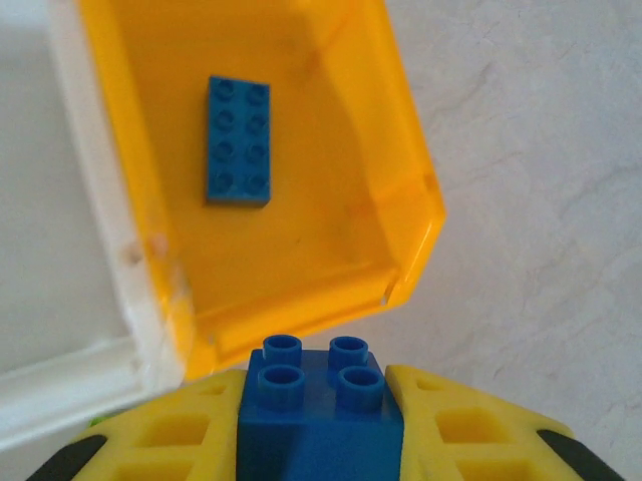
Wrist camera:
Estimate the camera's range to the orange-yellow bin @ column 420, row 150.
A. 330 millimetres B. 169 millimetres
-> B. 169 millimetres
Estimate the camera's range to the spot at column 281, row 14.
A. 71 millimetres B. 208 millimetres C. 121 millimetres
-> B. 208 millimetres
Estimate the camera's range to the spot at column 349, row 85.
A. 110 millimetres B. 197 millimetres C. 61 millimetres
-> B. 197 millimetres
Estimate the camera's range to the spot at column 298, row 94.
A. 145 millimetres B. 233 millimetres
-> B. 233 millimetres
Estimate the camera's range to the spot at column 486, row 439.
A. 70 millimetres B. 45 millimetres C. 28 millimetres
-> A. 70 millimetres
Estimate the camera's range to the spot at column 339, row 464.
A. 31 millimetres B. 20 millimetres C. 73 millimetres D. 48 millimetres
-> C. 73 millimetres
